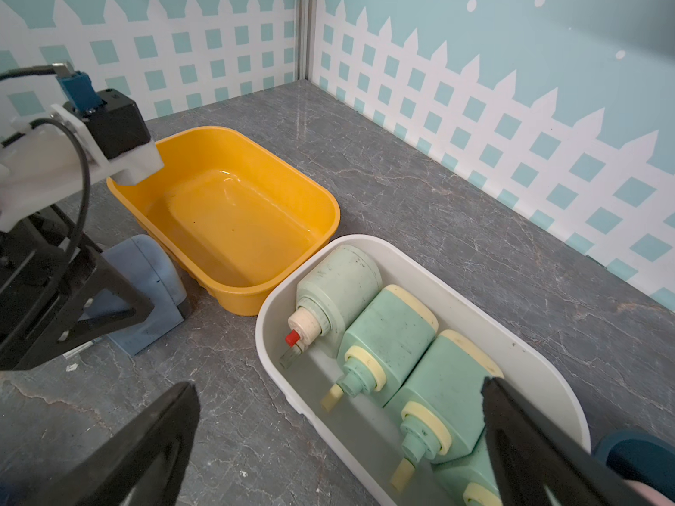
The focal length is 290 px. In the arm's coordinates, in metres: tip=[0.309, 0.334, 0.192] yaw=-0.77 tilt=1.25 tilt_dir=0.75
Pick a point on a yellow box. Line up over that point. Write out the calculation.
Yellow box: pixel (235, 214)
Spot straight below the gripper: (308, 485)
Offset right in the picture ≈ -0.116 m
Offset up in the picture ≈ 0.258 m
Picture right, in the arm's axes = (cos(yaw), sin(yaw)) = (cos(-0.77), sin(-0.77)) = (0.718, -0.696)
Picture up, in the arm's axes = (-sin(yaw), cos(yaw)) = (0.696, 0.718)
Move = offset right × picture right + offset up × picture up = -0.116 × (0.718, -0.696) + 0.258 × (0.696, 0.718) = (0.096, 0.266) m
Target = tip + move = (0.309, 0.334) + (0.096, 0.266) = (0.405, 0.600) m
Distance to move = √(0.096² + 0.266²) = 0.283 m
Already lined up (within 0.02 m)? 0.283 ≥ 0.02, so no
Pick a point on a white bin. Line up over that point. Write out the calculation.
White bin: pixel (359, 431)
Spot straight below the gripper: (308, 485)
Offset right in the picture ≈ 0.040 m
Offset up in the picture ≈ 0.033 m
Picture right, in the arm's axes = (cos(yaw), sin(yaw)) = (cos(-0.77), sin(-0.77)) = (0.718, -0.696)
Picture up, in the arm's axes = (-sin(yaw), cos(yaw)) = (0.696, 0.718)
Move = offset right × picture right + offset up × picture up = 0.040 × (0.718, -0.696) + 0.033 × (0.696, 0.718) = (0.052, -0.004) m
Target = tip + move = (0.309, 0.334) + (0.052, -0.004) = (0.361, 0.330) m
Distance to move = √(0.052² + (-0.004)²) = 0.052 m
Already lined up (within 0.02 m)? 0.052 ≥ 0.02, so no
